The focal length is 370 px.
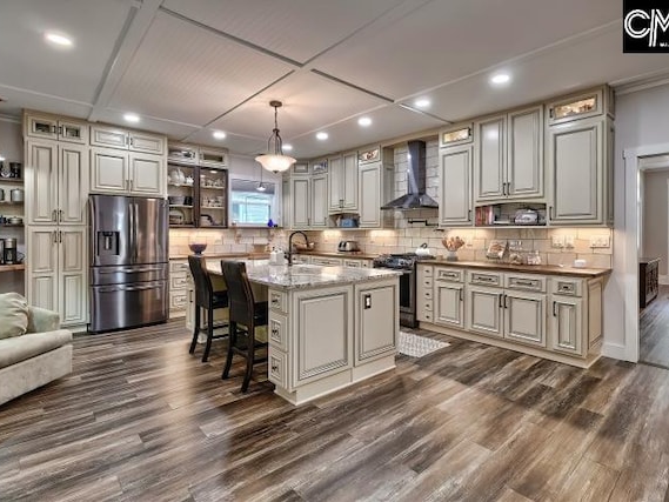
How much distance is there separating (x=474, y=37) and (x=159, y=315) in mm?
4936

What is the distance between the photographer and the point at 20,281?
4831mm

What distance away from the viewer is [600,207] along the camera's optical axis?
3.48m

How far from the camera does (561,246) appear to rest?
162 inches

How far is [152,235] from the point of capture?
203 inches

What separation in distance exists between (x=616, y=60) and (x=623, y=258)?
71.5 inches

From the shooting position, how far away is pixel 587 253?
12.7 ft

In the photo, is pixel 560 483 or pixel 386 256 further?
pixel 386 256

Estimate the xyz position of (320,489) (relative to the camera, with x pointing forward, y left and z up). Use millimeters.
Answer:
(1877, 69, -1195)

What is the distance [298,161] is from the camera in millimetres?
7117

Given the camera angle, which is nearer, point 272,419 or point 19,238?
point 272,419

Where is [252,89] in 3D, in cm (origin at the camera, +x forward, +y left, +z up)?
(369, 80, 157)

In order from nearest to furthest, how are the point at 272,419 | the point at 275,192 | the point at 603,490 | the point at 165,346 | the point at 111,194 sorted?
the point at 603,490 → the point at 272,419 → the point at 165,346 → the point at 111,194 → the point at 275,192

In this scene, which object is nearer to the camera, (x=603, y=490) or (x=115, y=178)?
(x=603, y=490)

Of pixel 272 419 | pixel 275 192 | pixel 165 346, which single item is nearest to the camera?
pixel 272 419

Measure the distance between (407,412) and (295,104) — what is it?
3.24 meters

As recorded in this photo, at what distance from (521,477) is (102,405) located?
2.84 metres

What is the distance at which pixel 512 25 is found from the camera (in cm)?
248

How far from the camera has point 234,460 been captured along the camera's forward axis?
6.99 feet

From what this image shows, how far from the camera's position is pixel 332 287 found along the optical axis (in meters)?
2.93

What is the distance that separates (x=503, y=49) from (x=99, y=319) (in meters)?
5.27

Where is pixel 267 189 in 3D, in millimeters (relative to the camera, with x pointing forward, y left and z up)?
(7050, 1247, 1142)

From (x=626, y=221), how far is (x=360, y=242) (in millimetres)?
3944
